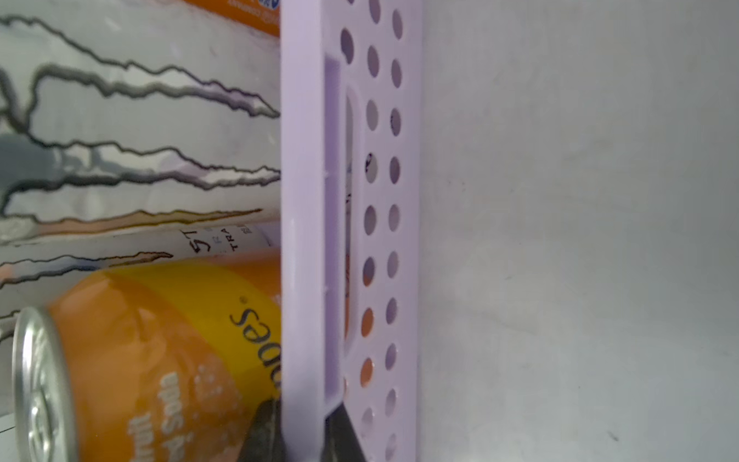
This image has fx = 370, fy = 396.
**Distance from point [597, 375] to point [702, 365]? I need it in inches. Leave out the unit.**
0.9

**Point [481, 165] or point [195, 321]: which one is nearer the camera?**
point [195, 321]

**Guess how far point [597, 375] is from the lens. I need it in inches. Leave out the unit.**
4.8

